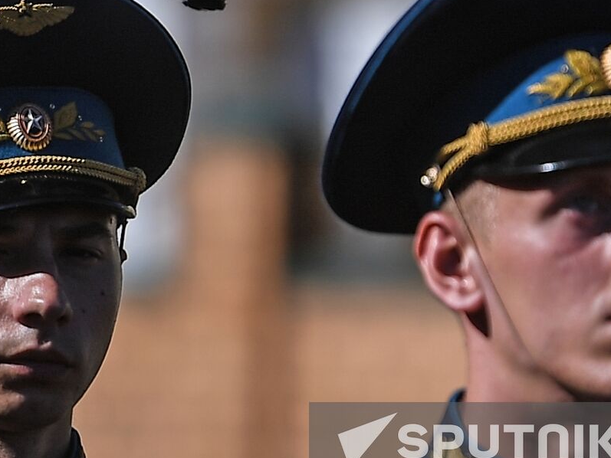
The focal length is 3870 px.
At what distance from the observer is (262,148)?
78.9 feet

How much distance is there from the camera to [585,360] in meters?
7.25

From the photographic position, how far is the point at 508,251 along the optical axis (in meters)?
7.45

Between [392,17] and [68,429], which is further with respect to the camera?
[392,17]

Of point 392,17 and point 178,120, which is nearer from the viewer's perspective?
point 178,120

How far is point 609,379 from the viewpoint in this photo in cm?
715

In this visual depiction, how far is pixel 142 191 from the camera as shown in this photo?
8692 mm

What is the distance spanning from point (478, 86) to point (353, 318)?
16499 mm

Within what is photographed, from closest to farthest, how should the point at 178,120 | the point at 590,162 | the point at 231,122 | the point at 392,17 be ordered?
the point at 590,162, the point at 178,120, the point at 231,122, the point at 392,17

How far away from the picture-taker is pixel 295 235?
25.1m

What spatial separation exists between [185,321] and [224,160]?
1089mm

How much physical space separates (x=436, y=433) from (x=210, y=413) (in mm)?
16259

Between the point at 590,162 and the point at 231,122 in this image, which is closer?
the point at 590,162

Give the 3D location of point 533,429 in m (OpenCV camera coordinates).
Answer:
(0.45, 0.39, 7.57)

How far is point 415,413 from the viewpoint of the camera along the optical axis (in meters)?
21.4

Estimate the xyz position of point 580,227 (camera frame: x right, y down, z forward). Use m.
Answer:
(0.52, 0.00, 7.30)

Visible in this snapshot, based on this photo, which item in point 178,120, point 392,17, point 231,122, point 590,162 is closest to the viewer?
point 590,162

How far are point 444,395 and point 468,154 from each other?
15630 mm

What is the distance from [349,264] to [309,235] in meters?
0.37

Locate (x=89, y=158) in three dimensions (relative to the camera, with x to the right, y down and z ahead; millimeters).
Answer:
(-458, -150, 8199)

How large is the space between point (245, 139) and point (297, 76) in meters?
5.48

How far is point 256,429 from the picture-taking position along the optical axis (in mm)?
24014

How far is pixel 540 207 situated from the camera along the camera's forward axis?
24.3 feet
